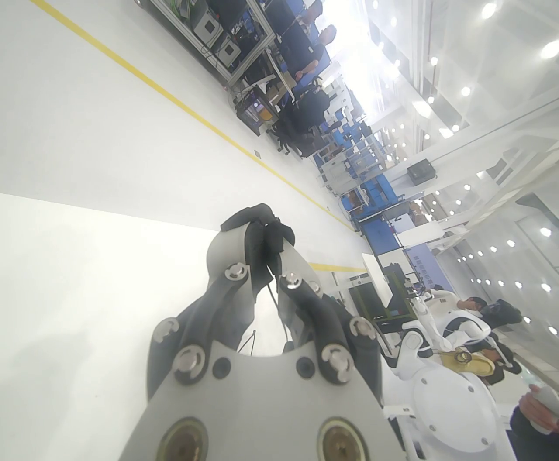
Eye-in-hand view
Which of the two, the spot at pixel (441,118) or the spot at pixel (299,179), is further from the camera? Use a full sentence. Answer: Ranking the spot at pixel (441,118) and the spot at pixel (299,179) by depth, the farther comes out as the spot at pixel (441,118).
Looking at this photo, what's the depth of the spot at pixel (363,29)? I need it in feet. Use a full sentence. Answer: From the viewpoint of this photo, the spot at pixel (363,29) is 18 feet away.
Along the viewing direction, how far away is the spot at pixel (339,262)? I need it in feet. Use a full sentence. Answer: The range from the camera to the spot at pixel (339,262) is 11 feet.
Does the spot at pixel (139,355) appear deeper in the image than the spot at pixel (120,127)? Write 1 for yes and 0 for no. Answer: 0
